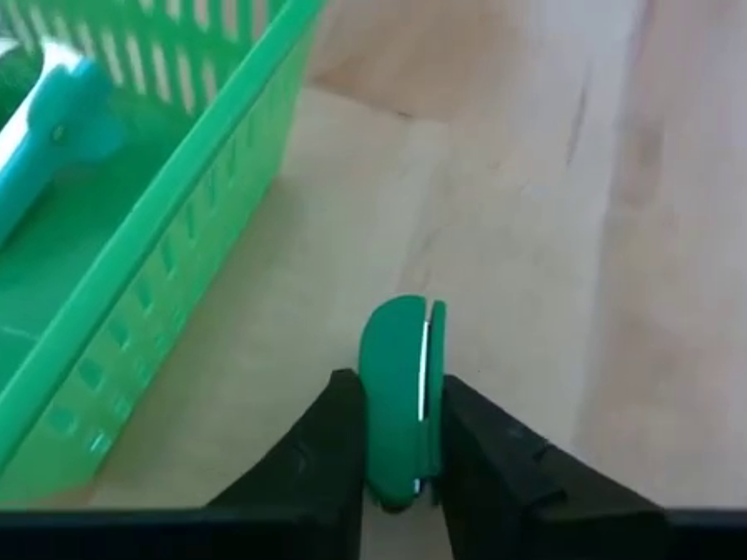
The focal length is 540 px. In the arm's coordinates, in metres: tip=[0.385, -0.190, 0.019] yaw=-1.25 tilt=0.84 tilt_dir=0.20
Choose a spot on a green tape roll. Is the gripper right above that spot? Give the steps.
Green tape roll: pixel (395, 374)
Where the gripper would land: (399, 397)
Offset right in the image ≈ -0.003 m
Offset up in the image ≈ 0.001 m
Image right, in the arm's axes = (cos(yaw), sin(yaw)) = (cos(-1.25), sin(-1.25)) = (0.315, -0.949)
Image up, in the arm's axes = (-sin(yaw), cos(yaw)) = (0.949, 0.315)
Move = offset right · image right + offset up · image up = -0.003 · (0.315, -0.949) + 0.001 · (0.949, 0.315) = (0.000, 0.003) m
New position = tip + move = (0.385, -0.190) + (0.000, 0.003) = (0.385, -0.187) m
Length of the move = √(0.000² + 0.003²) = 0.003 m
Lined up (within 0.02 m)? 0.003 < 0.02, so yes
